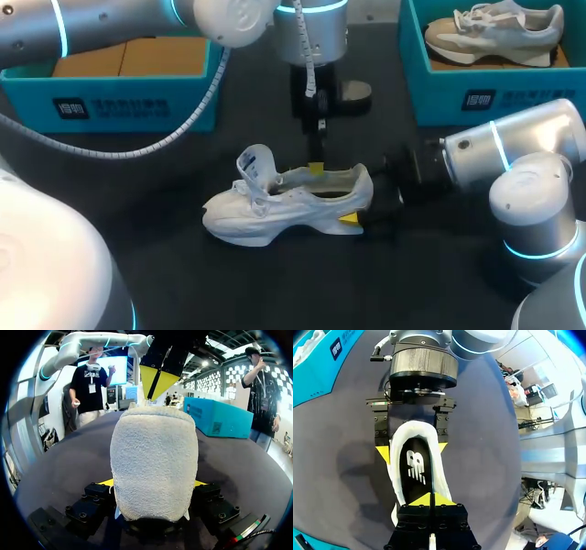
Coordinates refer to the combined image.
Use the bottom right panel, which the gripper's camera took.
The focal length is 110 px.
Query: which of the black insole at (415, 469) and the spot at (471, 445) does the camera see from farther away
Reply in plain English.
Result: The spot at (471, 445) is deeper.
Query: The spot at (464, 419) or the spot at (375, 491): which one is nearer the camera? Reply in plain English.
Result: Should be the spot at (375, 491).
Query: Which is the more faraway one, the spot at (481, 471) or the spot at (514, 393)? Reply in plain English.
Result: The spot at (514, 393), it's more distant.
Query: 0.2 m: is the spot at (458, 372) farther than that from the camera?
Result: yep
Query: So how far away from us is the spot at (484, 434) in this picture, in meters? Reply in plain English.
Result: Close to 0.306 m.
